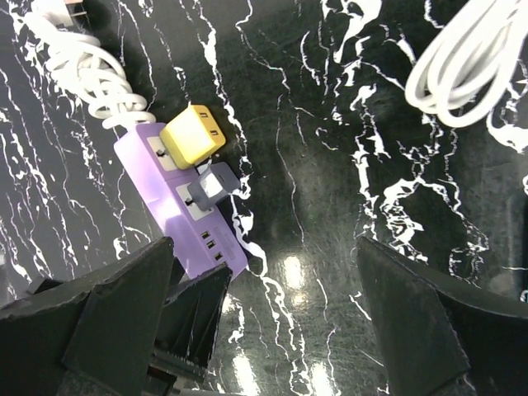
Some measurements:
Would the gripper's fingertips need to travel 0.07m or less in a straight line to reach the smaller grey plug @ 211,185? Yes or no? No
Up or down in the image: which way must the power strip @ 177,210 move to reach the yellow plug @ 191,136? Up
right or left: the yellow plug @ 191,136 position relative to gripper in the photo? Left
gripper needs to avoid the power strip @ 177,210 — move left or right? Right
